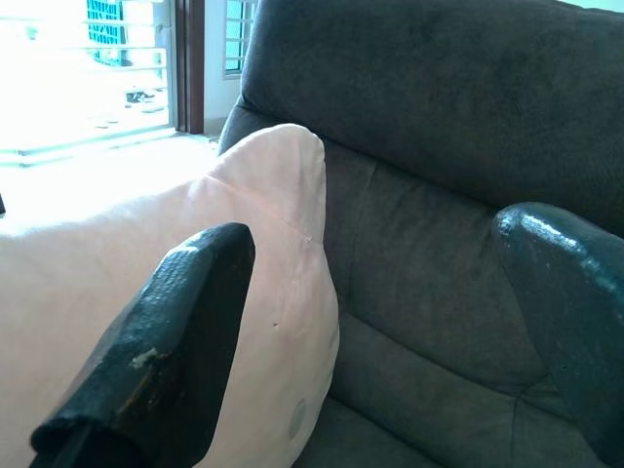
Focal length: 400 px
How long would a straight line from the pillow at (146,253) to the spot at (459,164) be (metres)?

0.33 m

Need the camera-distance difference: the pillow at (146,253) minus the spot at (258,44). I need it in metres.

-0.30 m

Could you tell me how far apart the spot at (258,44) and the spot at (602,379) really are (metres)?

0.56 m

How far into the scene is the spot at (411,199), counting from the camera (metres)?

0.47 m

